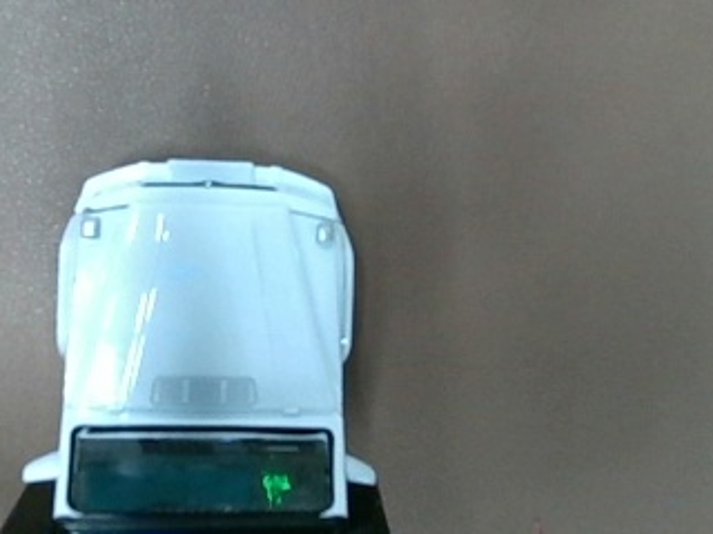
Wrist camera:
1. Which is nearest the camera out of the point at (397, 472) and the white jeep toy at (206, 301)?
white jeep toy at (206, 301)
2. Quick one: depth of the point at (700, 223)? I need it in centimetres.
18.5
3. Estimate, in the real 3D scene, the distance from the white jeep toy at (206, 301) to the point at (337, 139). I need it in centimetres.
5.0
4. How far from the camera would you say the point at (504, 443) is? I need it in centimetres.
18.6
